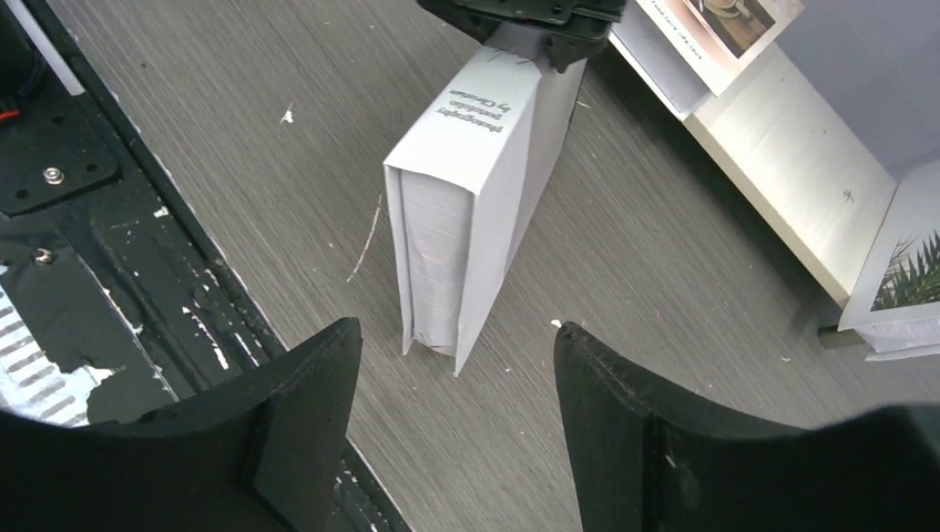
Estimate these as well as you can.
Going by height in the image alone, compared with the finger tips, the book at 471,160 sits higher.
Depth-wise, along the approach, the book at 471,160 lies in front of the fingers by 7 centimetres.
